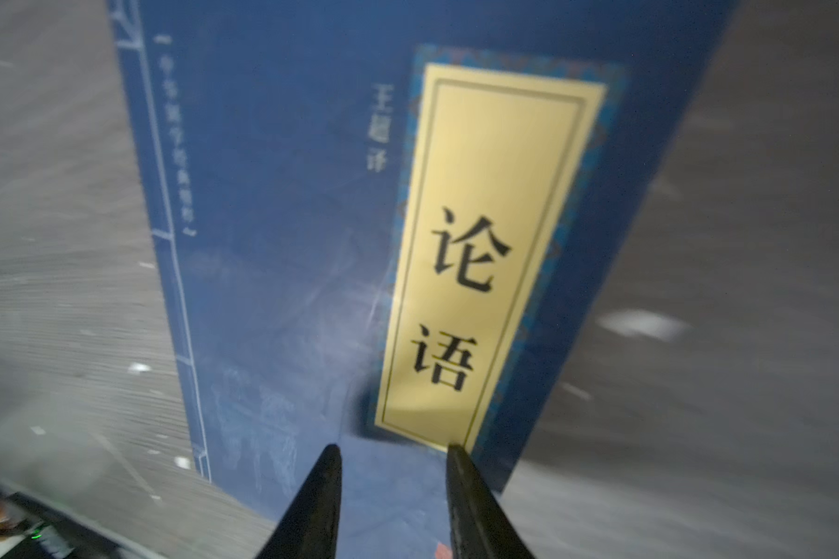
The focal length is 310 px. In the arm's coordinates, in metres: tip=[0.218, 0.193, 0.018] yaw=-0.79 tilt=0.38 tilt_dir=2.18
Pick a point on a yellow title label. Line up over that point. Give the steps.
Yellow title label: pixel (504, 125)
Going straight down, the gripper lands at: (403, 455)
Error right in the picture ≈ 0.019 m
Error up in the picture ≈ 0.087 m
Picture right, in the arm's axes = (cos(yaw), sin(yaw)) = (cos(-0.79), sin(-0.79)) = (0.704, -0.710)
Picture up, in the arm's axes = (-sin(yaw), cos(yaw)) = (0.710, 0.704)
Move = error right · picture right + error up · picture up = 0.019 · (0.704, -0.710) + 0.087 · (0.710, 0.704) = (0.075, 0.048) m
Goal = tip + move = (0.218, 0.193) + (0.075, 0.048) = (0.293, 0.241) m
Length of the move = √(0.075² + 0.048²) = 0.089 m
Lined up before the move (within 0.02 m)? 0.089 ≥ 0.02, so no
